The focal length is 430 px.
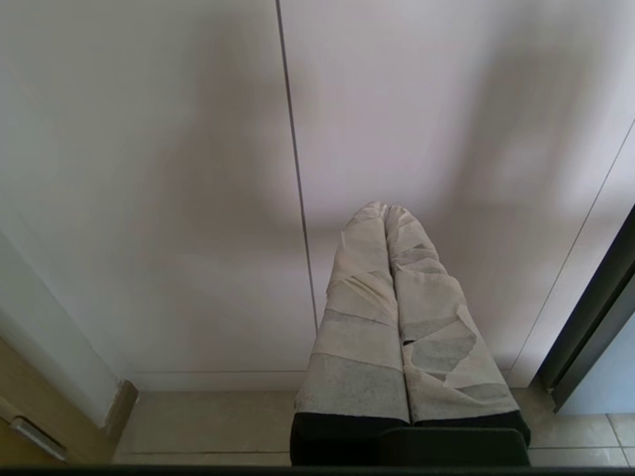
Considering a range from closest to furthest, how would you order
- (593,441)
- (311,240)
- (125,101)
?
(125,101)
(311,240)
(593,441)

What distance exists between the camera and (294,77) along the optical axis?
0.516m

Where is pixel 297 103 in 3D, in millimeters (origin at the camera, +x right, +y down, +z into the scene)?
(-24, -166, 539)

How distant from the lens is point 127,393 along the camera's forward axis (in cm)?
107.1

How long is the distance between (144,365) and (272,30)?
2.682 feet

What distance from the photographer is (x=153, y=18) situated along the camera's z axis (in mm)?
475

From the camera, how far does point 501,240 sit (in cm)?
70.0

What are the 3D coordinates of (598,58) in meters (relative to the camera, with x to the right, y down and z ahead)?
(0.330, -0.211, 0.487)

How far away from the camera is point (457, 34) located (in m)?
0.475

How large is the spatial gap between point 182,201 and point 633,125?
636 mm

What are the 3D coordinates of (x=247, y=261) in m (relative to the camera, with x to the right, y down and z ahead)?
(-0.120, 0.040, 0.748)

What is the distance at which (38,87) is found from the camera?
53.2cm

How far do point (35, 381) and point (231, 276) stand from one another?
1.222 feet

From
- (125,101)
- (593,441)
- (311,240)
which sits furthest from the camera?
(593,441)

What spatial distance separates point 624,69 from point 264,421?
3.257ft

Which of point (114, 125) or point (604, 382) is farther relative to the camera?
point (604, 382)

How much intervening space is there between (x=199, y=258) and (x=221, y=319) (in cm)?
18.0

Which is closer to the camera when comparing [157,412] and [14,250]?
[14,250]

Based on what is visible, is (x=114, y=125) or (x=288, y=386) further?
(x=288, y=386)

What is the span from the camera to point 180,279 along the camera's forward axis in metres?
0.783

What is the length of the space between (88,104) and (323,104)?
0.939 ft

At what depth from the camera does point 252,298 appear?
82.2 cm

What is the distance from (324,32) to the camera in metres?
0.479
